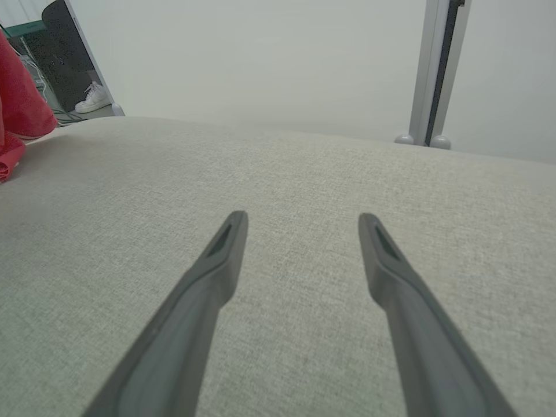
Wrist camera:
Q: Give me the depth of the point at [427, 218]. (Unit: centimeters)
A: 19.8 centimeters
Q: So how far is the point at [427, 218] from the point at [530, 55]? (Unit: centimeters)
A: 44.0 centimeters
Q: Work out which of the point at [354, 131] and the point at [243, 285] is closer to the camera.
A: the point at [243, 285]
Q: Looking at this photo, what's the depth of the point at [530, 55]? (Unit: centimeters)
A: 40.1 centimeters
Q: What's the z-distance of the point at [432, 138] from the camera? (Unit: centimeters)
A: 55.7 centimeters
